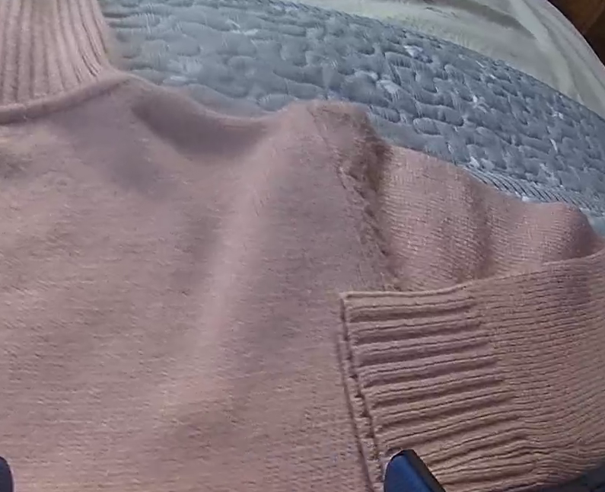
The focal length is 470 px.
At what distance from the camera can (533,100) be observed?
39.3 centimetres

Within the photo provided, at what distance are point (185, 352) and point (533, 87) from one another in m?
0.422

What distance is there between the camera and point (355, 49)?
32.0cm

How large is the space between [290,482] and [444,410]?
0.224 feet

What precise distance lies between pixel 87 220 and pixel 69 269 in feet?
0.083

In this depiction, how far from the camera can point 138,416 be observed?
0.146 metres

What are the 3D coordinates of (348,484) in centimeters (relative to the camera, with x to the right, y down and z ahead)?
(2.0, 8.3, 15.2)

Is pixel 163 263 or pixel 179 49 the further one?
pixel 179 49

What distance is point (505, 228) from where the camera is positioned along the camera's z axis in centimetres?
25.3

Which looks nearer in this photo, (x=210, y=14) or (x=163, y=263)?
(x=163, y=263)

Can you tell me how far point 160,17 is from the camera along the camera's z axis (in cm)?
28.4

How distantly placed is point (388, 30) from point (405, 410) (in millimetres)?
304

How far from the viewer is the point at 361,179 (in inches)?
8.64

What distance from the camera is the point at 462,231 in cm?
23.7

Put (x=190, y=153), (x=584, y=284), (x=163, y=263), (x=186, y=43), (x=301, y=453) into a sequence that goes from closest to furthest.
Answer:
(x=301, y=453)
(x=163, y=263)
(x=190, y=153)
(x=584, y=284)
(x=186, y=43)

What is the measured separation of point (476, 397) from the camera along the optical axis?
0.578ft

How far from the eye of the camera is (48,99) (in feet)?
0.663

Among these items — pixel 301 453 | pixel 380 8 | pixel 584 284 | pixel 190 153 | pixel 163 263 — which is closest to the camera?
pixel 301 453

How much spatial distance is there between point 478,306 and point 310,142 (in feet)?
0.343

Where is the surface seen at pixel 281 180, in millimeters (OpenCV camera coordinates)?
(-9, -29, 205)

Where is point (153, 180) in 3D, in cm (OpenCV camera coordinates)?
(-6.5, -3.0, 20.0)
